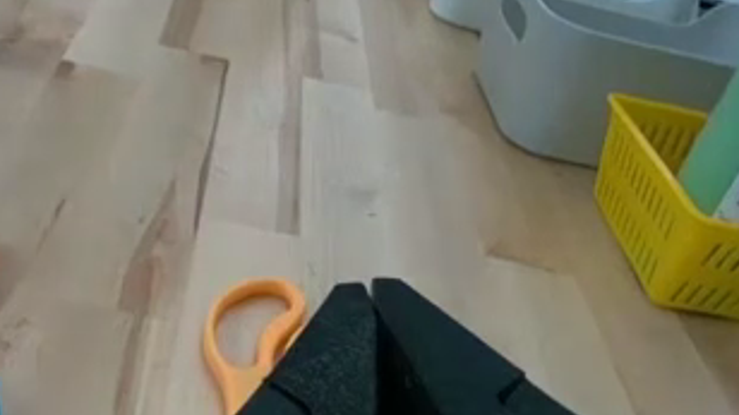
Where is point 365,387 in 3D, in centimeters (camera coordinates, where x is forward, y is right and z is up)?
(7.5, -0.1, -1.7)

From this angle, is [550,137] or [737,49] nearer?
[550,137]

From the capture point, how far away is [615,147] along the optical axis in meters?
0.406

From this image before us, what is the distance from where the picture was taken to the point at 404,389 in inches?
3.17

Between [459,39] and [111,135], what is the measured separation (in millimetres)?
309

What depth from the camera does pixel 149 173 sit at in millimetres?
336

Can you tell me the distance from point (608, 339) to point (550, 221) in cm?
8.0

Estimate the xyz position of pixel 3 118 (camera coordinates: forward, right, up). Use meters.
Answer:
(0.338, -0.167, 0.040)

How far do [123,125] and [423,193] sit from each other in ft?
0.491

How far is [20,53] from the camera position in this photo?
38.8cm

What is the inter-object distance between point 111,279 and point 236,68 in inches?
7.84

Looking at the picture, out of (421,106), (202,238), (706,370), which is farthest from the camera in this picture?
(421,106)

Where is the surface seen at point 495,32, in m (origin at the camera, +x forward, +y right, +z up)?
(0.503, 0.079, 0.112)

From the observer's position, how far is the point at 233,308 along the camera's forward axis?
283 mm

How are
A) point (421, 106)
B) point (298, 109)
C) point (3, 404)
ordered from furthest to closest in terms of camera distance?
point (421, 106)
point (298, 109)
point (3, 404)

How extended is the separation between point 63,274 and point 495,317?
0.172 metres

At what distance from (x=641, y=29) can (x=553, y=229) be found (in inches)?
8.84

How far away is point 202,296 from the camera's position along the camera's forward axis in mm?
286

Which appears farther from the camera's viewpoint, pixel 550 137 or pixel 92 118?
pixel 550 137

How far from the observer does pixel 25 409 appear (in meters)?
0.225

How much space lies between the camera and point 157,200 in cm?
32.3

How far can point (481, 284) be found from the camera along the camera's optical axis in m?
0.343

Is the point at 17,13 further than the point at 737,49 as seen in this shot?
No
